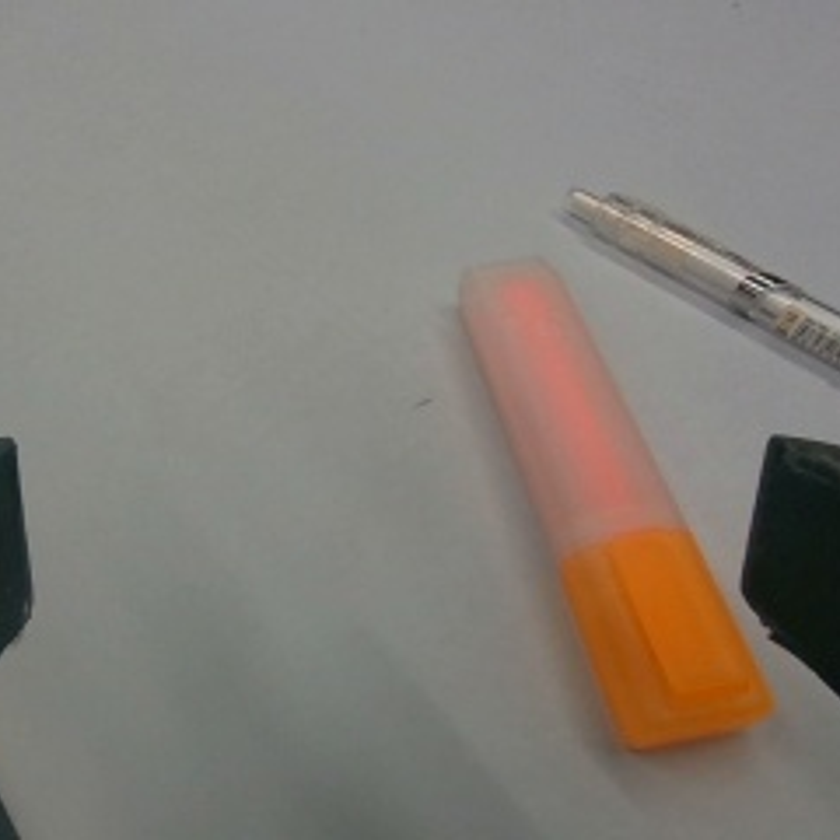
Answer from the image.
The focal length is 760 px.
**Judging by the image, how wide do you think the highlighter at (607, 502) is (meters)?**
0.027 meters wide.

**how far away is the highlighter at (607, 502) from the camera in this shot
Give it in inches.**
6.1 inches.

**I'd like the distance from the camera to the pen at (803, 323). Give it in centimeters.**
Around 18.8 centimeters.

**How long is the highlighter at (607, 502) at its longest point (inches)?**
Estimated 4.5 inches.

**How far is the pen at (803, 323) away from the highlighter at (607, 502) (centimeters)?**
That's roughly 8.1 centimeters.

